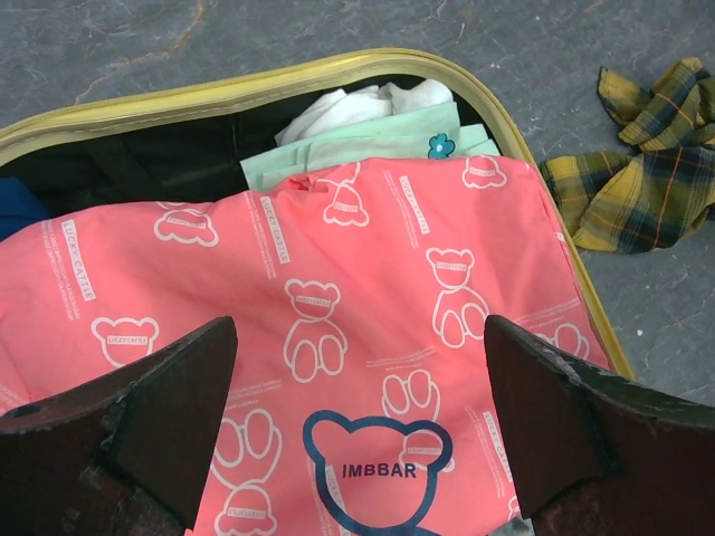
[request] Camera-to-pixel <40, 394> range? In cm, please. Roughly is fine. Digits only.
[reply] 21
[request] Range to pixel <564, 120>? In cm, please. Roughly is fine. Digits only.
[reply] 51
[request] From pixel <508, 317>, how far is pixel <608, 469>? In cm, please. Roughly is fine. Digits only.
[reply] 22
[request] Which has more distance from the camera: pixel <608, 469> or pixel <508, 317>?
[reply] pixel <508, 317>
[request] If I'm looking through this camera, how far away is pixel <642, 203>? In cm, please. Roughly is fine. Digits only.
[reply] 48
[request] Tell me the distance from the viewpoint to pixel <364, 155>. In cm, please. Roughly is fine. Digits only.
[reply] 31
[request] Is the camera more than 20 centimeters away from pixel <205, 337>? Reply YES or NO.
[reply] NO
